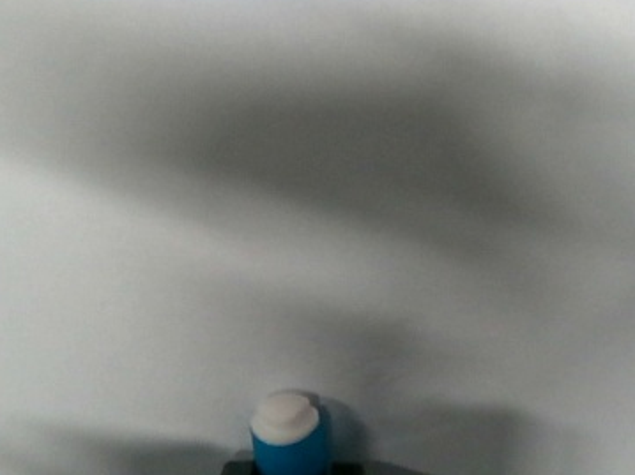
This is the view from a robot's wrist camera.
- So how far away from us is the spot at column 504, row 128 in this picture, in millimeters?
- Maybe 136mm.
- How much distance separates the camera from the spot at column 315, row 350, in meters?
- Depth: 0.153m.
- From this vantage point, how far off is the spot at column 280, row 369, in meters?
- It's 0.155m away.
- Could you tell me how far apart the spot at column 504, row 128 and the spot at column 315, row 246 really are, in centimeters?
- Close to 4.6cm.
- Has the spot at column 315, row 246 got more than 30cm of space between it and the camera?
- No
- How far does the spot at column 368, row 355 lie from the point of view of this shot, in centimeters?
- Its depth is about 15.2cm.
